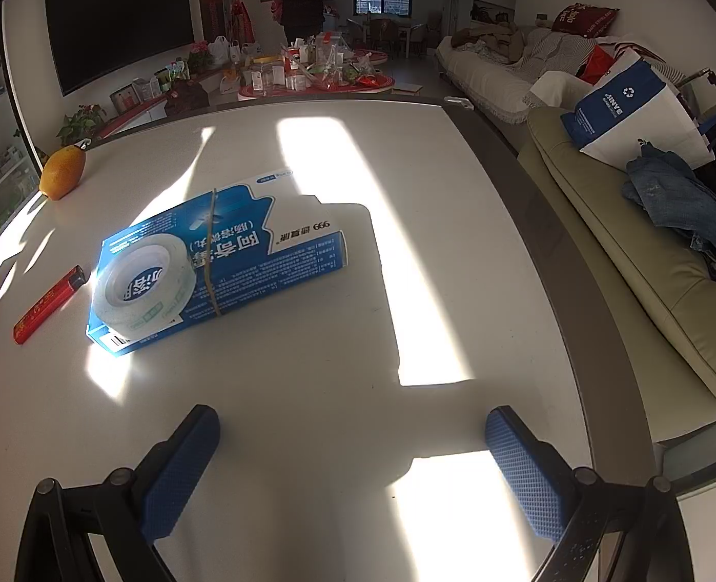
[INFO] measured distance the surface at (238, 537) to the tabletop seen at (355, 361): 8.4 cm
[INFO] closer one (the surface at (238, 537), the tabletop seen at (355, 361)): The surface at (238, 537)
[INFO] far object the surface at (550, 458) vs the surface at (403, 495): The surface at (403, 495)
[INFO] distance between the surface at (487, 450) and the surface at (183, 211): 18.4 cm
[INFO] 3D distance between the surface at (403, 495) and the surface at (422, 52): 579.8 cm
[INFO] depth order the surface at (422, 52) vs the surface at (183, 211) - farther: The surface at (422, 52)
